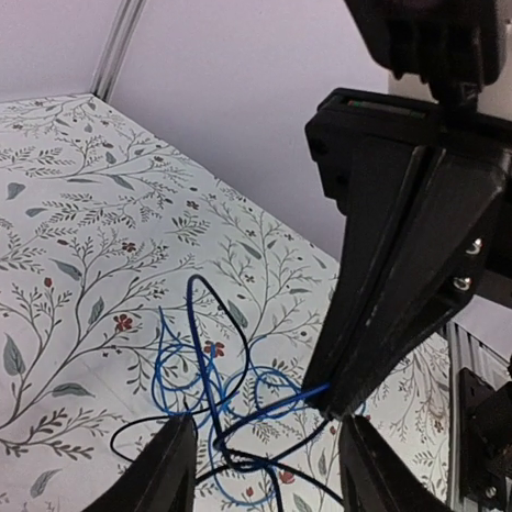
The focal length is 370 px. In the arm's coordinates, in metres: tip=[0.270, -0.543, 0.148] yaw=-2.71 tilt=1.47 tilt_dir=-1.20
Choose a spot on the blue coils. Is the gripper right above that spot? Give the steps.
Blue coils: at (199, 374)
Spot straight below the gripper: below the picture
Error right in the picture ≈ 0.017 m
Error up in the picture ≈ 0.121 m
Picture right, in the arm's axes = (cos(yaw), sin(yaw)) = (cos(-2.71), sin(-2.71)) = (-0.908, -0.418)
Picture up, in the arm's axes = (-sin(yaw), cos(yaw)) = (0.418, -0.908)
Move = error right × picture right + error up × picture up = 0.017 × (-0.908, -0.418) + 0.121 × (0.418, -0.908) = (0.035, -0.117) m
Goal = tip + move = (0.270, -0.543) + (0.035, -0.117) = (0.305, -0.660) m
Distance to move = √(0.035² + (-0.117)²) = 0.122 m
Lined up (within 0.02 m)? 0.122 ≥ 0.02, so no
